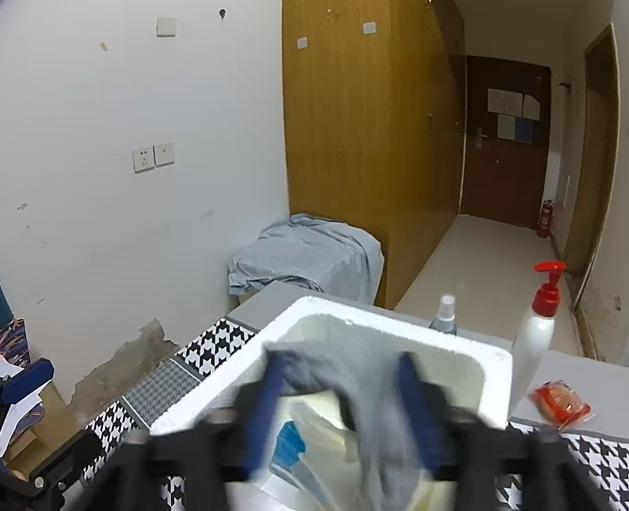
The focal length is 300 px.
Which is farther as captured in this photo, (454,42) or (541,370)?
(454,42)

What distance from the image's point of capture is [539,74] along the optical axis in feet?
7.264

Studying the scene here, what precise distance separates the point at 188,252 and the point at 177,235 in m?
0.094

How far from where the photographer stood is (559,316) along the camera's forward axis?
1.483 meters

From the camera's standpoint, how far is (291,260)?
1.259 meters

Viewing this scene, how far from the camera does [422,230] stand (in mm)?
1985

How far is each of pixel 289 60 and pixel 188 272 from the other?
3.772 feet

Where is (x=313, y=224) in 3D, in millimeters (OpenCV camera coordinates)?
(-7, -159, 1548)

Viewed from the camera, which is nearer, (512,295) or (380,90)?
(380,90)

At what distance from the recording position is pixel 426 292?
1.913 meters

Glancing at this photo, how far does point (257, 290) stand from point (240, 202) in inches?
16.98

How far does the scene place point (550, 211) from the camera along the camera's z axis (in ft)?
8.546

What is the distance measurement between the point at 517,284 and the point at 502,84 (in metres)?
2.406

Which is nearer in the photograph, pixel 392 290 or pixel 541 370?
pixel 541 370

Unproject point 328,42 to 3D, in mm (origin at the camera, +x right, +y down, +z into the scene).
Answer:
(44, -1021, 1169)

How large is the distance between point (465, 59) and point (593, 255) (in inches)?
105.83

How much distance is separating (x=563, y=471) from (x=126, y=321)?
1.233 m

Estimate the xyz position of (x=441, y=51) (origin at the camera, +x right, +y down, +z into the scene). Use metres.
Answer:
(0.903, -1.569, 1.732)

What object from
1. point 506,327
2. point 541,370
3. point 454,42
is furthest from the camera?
point 454,42

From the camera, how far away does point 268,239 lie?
147.8 cm

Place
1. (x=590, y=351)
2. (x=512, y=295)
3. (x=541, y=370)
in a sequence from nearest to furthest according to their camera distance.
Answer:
1. (x=541, y=370)
2. (x=590, y=351)
3. (x=512, y=295)

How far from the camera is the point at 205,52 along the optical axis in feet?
3.224

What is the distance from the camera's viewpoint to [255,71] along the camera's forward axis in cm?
123.1
